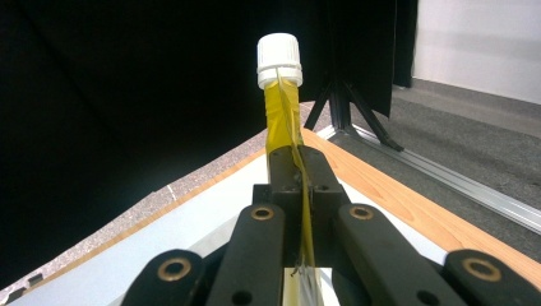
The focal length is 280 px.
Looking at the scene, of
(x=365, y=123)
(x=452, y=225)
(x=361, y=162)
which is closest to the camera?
(x=452, y=225)

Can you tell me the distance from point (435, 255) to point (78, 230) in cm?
133.2

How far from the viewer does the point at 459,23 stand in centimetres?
133.2

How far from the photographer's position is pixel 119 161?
3.741 feet

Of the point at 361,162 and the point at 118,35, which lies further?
the point at 118,35

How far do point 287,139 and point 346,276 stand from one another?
0.062 metres

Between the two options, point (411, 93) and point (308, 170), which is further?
point (411, 93)

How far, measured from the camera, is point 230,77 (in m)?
1.248

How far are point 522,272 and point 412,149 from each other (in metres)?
1.156

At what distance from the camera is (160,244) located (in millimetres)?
410

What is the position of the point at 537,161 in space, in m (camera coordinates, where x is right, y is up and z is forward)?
(1.095, -0.035, 1.128)

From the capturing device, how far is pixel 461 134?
1.342 metres

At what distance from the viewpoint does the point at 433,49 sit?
1.509 metres

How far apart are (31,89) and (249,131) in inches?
34.41

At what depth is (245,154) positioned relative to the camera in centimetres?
159.6

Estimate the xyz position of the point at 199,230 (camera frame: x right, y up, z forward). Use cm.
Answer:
(-10.4, -11.5, 41.1)

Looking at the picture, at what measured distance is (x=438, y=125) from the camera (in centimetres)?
143.3
